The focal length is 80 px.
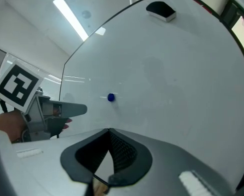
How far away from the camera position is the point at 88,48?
1.364 feet

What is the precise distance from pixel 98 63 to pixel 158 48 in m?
0.271

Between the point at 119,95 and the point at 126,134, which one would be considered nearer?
the point at 126,134

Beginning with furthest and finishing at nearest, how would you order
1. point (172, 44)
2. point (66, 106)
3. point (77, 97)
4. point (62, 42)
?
1. point (62, 42)
2. point (77, 97)
3. point (172, 44)
4. point (66, 106)

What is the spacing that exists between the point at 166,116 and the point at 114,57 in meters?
0.274

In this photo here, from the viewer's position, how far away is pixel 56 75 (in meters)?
1.999

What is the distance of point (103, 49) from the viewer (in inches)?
12.82

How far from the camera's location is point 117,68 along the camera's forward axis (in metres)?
0.270

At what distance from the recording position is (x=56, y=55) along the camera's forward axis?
6.048 ft

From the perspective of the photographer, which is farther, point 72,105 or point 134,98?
point 134,98

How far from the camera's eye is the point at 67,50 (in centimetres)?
206.5

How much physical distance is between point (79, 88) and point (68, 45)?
9.060 ft

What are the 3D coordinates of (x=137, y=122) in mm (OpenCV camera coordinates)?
(46, 69, 217)

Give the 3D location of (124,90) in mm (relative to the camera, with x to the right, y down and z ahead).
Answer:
(8, -25, 249)

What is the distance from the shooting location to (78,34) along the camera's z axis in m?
1.542

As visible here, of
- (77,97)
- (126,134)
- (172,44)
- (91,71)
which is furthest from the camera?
(77,97)

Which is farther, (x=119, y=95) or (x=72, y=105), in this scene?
(x=119, y=95)

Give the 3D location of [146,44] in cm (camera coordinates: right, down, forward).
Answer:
(8.8, -17.5, 21.6)

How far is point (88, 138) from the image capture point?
71 mm

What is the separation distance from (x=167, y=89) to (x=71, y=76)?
0.639 m

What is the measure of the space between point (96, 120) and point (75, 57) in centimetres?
58.9

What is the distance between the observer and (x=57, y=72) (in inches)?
79.93

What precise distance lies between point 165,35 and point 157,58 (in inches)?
3.49
